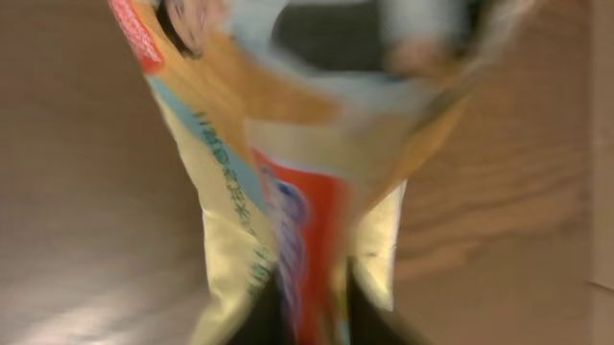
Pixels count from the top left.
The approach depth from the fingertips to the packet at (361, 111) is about 14.8 cm.
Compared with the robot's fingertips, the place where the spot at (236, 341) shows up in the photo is lower.
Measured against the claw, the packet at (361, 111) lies right.
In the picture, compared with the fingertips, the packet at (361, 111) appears higher.
